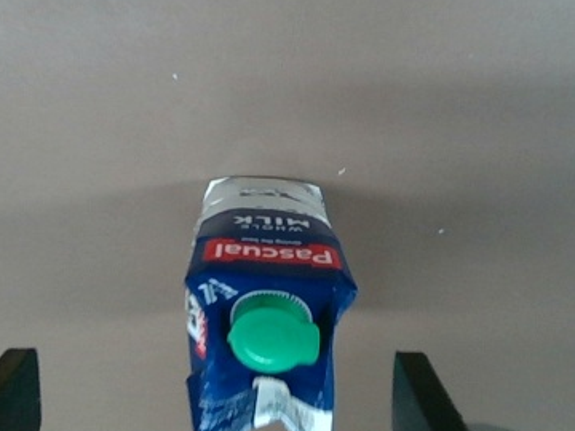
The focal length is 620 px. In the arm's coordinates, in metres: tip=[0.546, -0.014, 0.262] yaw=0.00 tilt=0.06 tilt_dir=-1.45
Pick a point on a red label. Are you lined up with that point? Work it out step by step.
Red label: at (222, 251)
Going straight down, the gripper lands at: (226, 283)
Gap right in the picture ~ -0.002 m
Gap up in the picture ~ 0.008 m
Picture right, in the arm's axes = (cos(yaw), sin(yaw)) = (cos(0.00), sin(0.00)) = (1.000, 0.000)
Picture up, in the arm's axes = (-sin(yaw), cos(yaw)) = (0.000, 1.000)
Move = gap right * picture right + gap up * picture up = -0.002 * (1.000, 0.000) + 0.008 * (0.000, 1.000) = (-0.002, 0.008) m
Target = tip + move = (0.546, -0.014) + (-0.002, 0.008) = (0.544, -0.006) m
Length of the move = sqrt((-0.002)**2 + 0.008**2) = 0.008 m
Lined up (within 0.02 m)? 0.008 < 0.02, so yes
